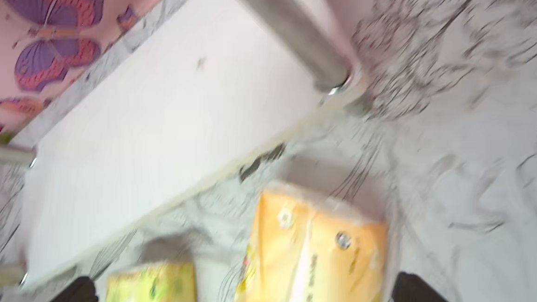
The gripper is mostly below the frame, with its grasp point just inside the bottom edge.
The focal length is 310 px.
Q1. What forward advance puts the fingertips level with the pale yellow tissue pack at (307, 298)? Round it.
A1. 0.09 metres ahead.

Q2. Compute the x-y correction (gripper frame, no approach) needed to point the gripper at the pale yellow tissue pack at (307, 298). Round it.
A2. Shift 0.04 metres right and 0.13 metres down.

